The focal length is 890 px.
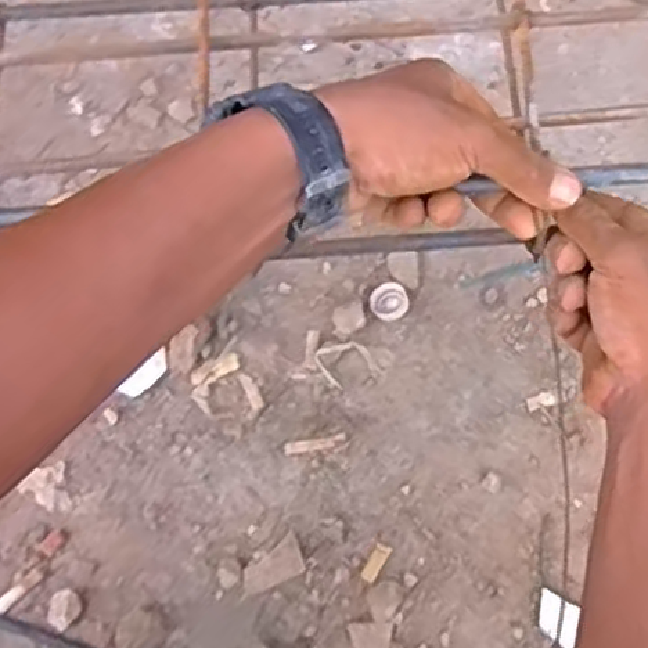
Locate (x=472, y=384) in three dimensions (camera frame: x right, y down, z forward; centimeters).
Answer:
(11.4, 4.4, 67.0)

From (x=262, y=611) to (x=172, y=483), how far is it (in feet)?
0.369

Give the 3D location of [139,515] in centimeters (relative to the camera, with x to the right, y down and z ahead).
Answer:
(-12.8, 13.3, 69.0)

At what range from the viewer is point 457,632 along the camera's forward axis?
2.092ft

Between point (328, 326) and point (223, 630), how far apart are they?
222mm

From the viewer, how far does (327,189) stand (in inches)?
14.00

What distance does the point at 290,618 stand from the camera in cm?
65.2

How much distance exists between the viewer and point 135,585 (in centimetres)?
67.9

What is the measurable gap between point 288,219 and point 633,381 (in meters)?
0.169

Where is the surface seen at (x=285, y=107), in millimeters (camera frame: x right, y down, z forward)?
(-15, -87, 352)

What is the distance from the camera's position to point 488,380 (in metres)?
0.668

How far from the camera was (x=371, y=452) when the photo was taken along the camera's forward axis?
26.67 inches

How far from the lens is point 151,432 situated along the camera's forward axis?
706 mm

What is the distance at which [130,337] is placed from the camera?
0.339 m

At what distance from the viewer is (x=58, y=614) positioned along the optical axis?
2.214ft

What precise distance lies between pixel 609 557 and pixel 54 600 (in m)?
0.432

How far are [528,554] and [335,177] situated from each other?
1.270 ft
